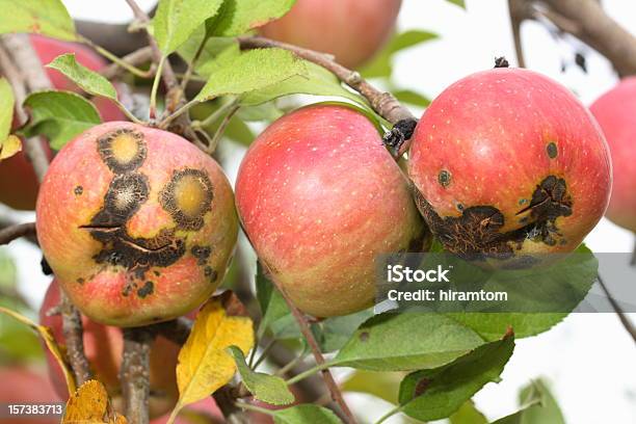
Planning a pinch grasp on the blemished apple at <325, 207>: how wide is it? A rough figure will do.
0.07 m.
Compute the depth of the blemished apple at <325, 207> in camera coordinates. A rough figure will do.
0.44 m.
